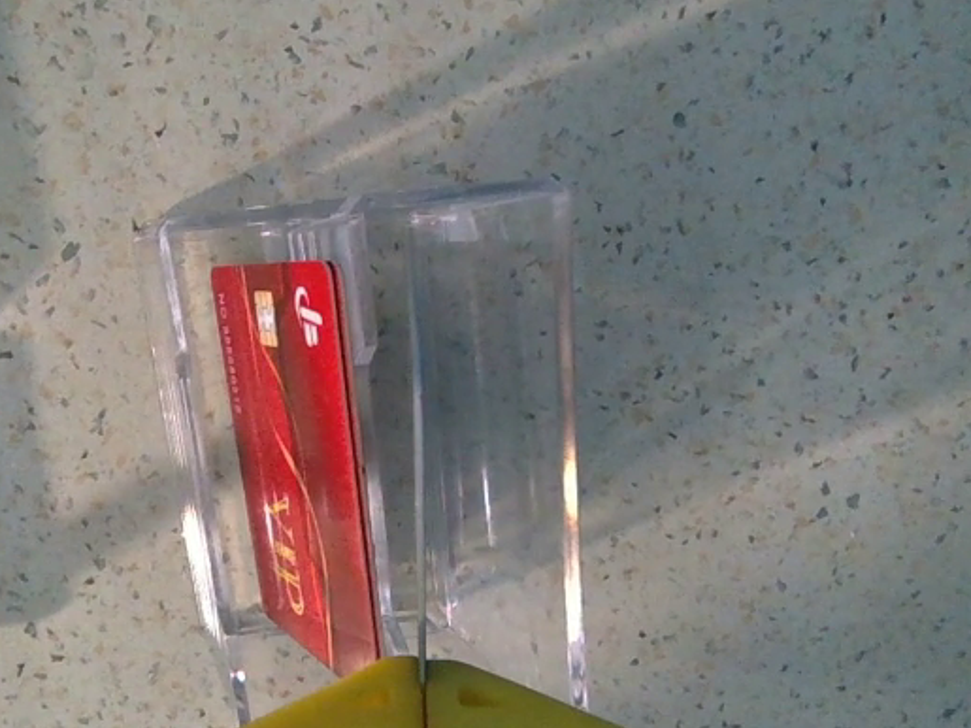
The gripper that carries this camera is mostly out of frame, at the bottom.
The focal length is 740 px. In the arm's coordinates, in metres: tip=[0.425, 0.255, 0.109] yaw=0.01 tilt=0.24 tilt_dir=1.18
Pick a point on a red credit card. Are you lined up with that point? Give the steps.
Red credit card: at (302, 453)
Spot straight below the gripper: (387, 471)
Error right in the image ~ -0.018 m
Error up in the image ~ 0.016 m
Image right, in the arm's axes = (cos(yaw), sin(yaw)) = (cos(0.01), sin(0.01)) = (1.000, 0.010)
Image up, in the arm's axes = (-sin(yaw), cos(yaw)) = (-0.010, 1.000)
Move = error right * image right + error up * image up = -0.018 * (1.000, 0.010) + 0.016 * (-0.010, 1.000) = (-0.018, 0.016) m
Goal = tip + move = (0.425, 0.255) + (-0.018, 0.016) = (0.407, 0.271) m
Length of the move = sqrt((-0.018)**2 + 0.016**2) = 0.024 m
Lined up (within 0.02 m)? 0.024 >= 0.02, so no
